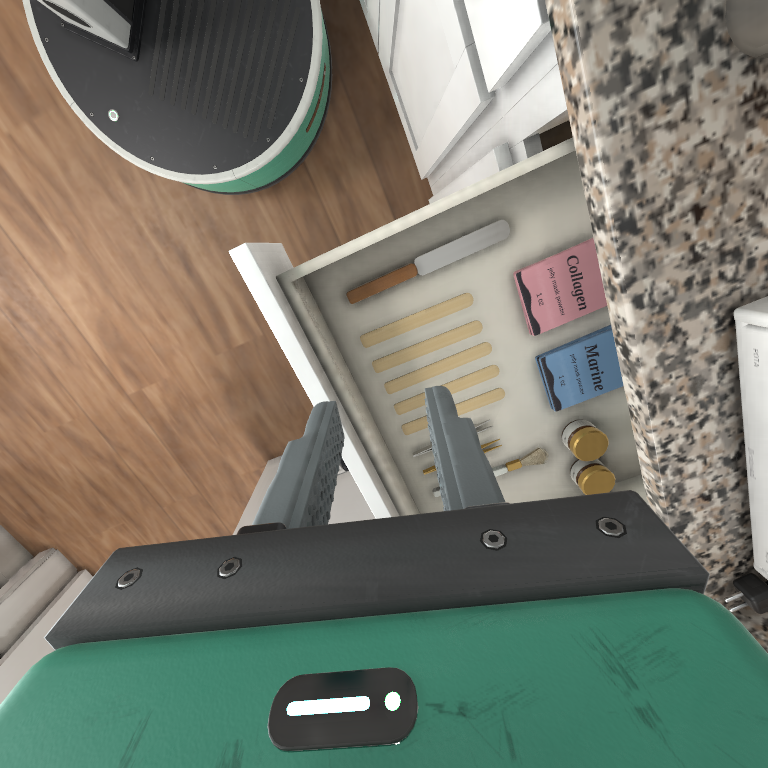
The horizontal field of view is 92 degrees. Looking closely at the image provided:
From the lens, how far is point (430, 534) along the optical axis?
70mm

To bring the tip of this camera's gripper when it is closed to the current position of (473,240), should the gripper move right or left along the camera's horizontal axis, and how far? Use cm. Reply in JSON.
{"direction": "right", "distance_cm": 10.4}

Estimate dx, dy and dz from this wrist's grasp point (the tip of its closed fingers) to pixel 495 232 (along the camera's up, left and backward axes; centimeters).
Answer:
(18.8, -12.9, -25.9)

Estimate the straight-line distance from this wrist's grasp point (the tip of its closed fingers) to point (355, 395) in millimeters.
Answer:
298

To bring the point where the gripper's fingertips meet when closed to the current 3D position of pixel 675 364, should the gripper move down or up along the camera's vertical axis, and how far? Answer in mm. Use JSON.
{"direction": "up", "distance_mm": 30}

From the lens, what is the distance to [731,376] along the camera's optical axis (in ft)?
1.078

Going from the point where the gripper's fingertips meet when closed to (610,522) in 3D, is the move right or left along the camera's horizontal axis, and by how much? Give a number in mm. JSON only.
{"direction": "right", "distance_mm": 41}

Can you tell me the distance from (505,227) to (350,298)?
0.197 m

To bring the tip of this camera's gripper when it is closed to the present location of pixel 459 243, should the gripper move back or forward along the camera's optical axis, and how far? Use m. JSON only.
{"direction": "forward", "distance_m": 0.262}

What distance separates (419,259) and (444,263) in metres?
0.030

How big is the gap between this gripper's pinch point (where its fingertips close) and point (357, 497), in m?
0.868

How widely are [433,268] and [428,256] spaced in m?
0.015

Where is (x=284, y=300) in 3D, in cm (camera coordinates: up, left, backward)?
(8.4, 10.0, -36.8)

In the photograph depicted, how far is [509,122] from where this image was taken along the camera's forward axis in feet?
1.398

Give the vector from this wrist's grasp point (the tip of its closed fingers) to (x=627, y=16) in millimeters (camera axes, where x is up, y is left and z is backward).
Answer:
(249, -157, -72)

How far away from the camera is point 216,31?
0.732 metres

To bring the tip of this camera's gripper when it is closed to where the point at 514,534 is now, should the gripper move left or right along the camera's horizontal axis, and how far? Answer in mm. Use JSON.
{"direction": "right", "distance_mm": 24}

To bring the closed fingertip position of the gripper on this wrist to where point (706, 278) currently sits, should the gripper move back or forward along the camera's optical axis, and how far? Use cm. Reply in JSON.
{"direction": "forward", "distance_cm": 13.3}

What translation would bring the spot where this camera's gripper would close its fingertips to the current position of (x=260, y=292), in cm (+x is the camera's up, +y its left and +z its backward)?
(9.8, 11.5, -17.8)

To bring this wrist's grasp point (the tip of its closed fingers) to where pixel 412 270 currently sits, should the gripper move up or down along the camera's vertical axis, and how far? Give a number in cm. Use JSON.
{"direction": "up", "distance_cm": 14.6}
